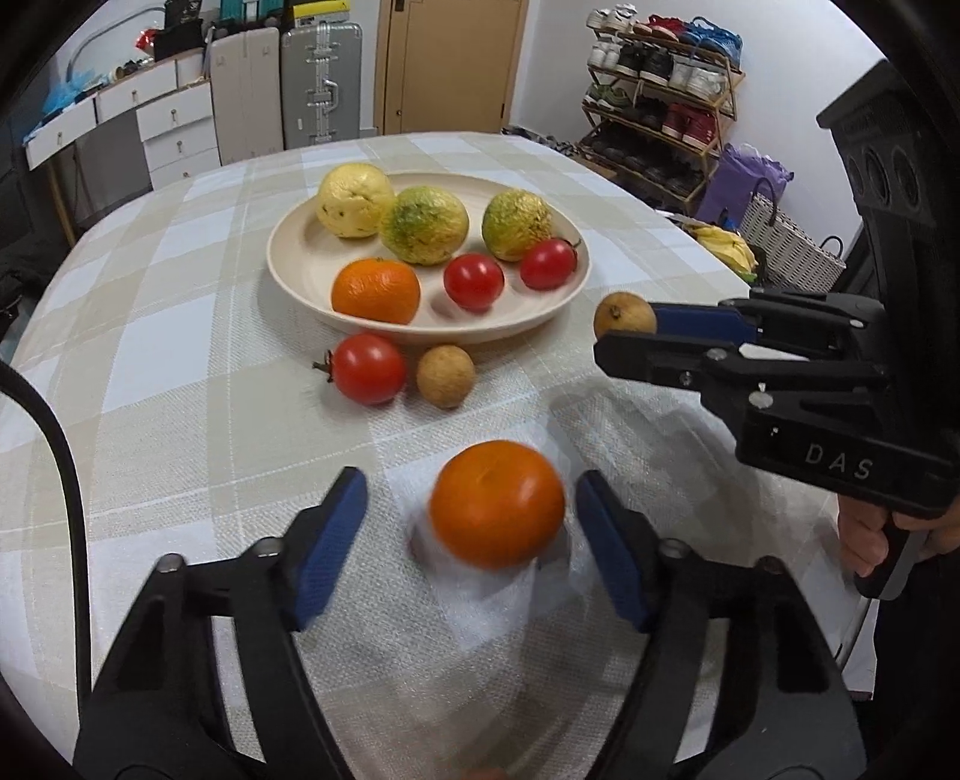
Q: To nest the brown longan-like fruit at (624, 312) onto the tomato at (368, 368), which horizontal direction must the brown longan-like fruit at (624, 312) move as the camera sees it: right or left?
A: left
Q: If you trim the photo inward from its left edge, which gets cut off first, the small brown fruit at (446, 375) or the brown longan-like fruit at (624, 312)?
A: the small brown fruit
